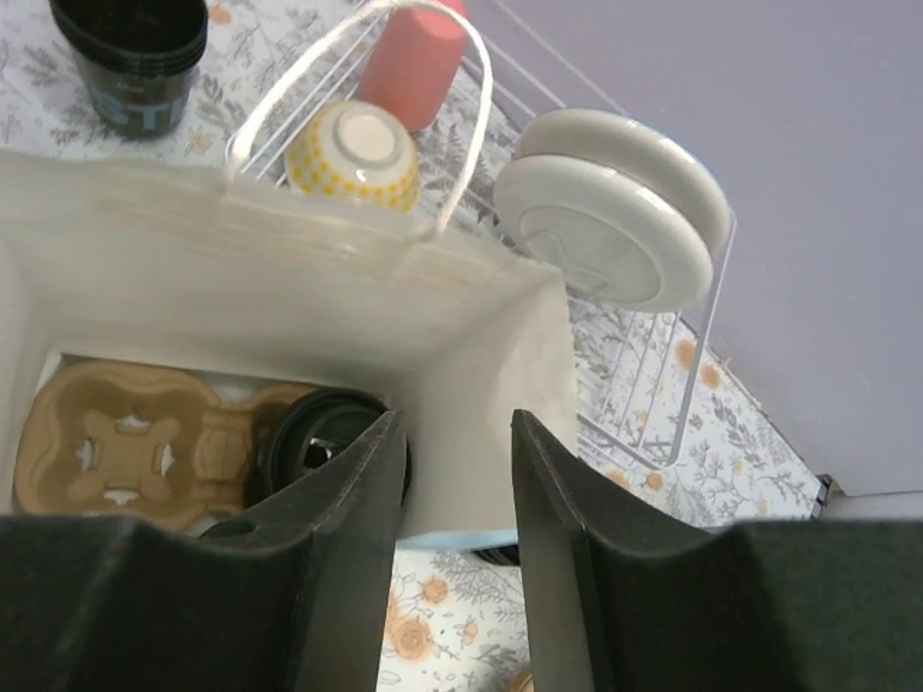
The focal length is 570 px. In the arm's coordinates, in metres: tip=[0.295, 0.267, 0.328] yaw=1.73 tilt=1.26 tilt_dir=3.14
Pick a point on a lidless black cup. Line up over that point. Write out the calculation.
Lidless black cup: at (133, 71)
Spot straight below the gripper: (274, 509)
Gap right in the picture ≈ -0.132 m
Gap up in the picture ≈ 0.257 m
Picture right, in the arm's axes = (cos(yaw), sin(yaw)) = (cos(1.73), sin(1.73)) = (-0.159, 0.987)
Picture up, in the arm's axes = (-sin(yaw), cos(yaw)) = (-0.987, -0.159)
Move = gap right * picture right + gap up * picture up = -0.132 * (-0.159, 0.987) + 0.257 * (-0.987, -0.159) = (-0.233, -0.171) m
New position = tip + move = (0.295, 0.267) + (-0.233, -0.171) = (0.062, 0.096) m
Distance to move = sqrt((-0.233)^2 + (-0.171)^2) = 0.289 m
Already lined up (within 0.02 m)? 0.289 >= 0.02, so no
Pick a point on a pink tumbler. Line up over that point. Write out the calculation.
Pink tumbler: at (418, 54)
Spot straight below the gripper: (274, 509)
Gap right in the picture ≈ 0.055 m
Gap up in the picture ≈ 0.346 m
Picture right, in the arm's axes = (cos(yaw), sin(yaw)) = (cos(1.73), sin(1.73)) = (-0.159, 0.987)
Picture up, in the arm's axes = (-sin(yaw), cos(yaw)) = (-0.987, -0.159)
Move = gap right * picture right + gap up * picture up = 0.055 * (-0.159, 0.987) + 0.346 * (-0.987, -0.159) = (-0.350, -0.001) m
New position = tip + move = (0.295, 0.267) + (-0.350, -0.001) = (-0.055, 0.266) m
Distance to move = sqrt((-0.350)^2 + (-0.001)^2) = 0.350 m
Already lined up (within 0.02 m)? 0.350 >= 0.02, so no
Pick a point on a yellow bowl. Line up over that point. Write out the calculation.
Yellow bowl: at (354, 152)
Spot straight below the gripper: (274, 509)
Gap right in the picture ≈ 0.020 m
Gap up in the picture ≈ 0.267 m
Picture right, in the arm's axes = (cos(yaw), sin(yaw)) = (cos(1.73), sin(1.73)) = (-0.159, 0.987)
Picture up, in the arm's axes = (-sin(yaw), cos(yaw)) = (-0.987, -0.159)
Move = gap right * picture right + gap up * picture up = 0.020 * (-0.159, 0.987) + 0.267 * (-0.987, -0.159) = (-0.267, -0.023) m
New position = tip + move = (0.295, 0.267) + (-0.267, -0.023) = (0.028, 0.244) m
Distance to move = sqrt((-0.267)^2 + (-0.023)^2) = 0.268 m
Already lined up (within 0.02 m)? 0.268 >= 0.02, so no
